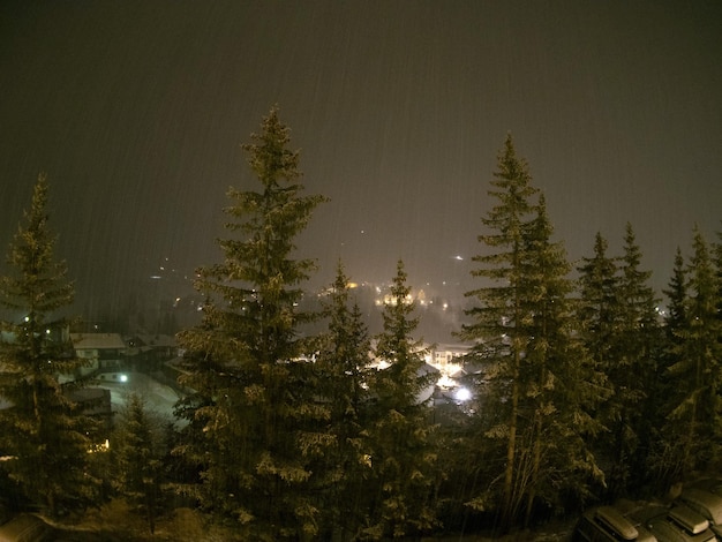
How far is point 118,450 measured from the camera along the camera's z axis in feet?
50.6

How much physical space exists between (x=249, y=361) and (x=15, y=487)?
42.9 ft

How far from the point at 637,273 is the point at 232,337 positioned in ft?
59.8

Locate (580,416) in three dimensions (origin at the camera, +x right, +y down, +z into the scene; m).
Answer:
(6.98, 4.63, 13.37)

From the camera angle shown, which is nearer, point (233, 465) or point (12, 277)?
point (233, 465)

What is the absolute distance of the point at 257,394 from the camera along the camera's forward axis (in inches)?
407

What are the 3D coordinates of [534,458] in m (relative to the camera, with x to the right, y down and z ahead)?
(6.02, 6.50, 14.59)

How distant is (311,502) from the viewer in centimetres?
1216

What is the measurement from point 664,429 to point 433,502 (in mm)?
10925

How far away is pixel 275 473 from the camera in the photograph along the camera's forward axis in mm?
10820

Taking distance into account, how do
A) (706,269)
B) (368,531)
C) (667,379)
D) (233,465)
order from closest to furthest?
1. (233,465)
2. (368,531)
3. (706,269)
4. (667,379)

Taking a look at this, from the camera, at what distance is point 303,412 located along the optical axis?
35.2ft

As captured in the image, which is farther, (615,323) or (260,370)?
(615,323)

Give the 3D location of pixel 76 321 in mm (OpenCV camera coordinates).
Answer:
(-9716, 1715, 14383)

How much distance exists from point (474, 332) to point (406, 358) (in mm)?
2583

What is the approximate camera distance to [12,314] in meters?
58.0

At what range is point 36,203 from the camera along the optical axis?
13641 millimetres

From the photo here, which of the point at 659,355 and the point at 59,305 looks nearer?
the point at 59,305

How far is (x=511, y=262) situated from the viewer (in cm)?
1374

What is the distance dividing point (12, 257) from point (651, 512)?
899 inches

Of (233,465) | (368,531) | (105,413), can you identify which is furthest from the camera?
(105,413)

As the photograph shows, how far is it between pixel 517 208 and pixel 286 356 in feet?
28.1

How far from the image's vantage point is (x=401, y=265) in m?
13.9
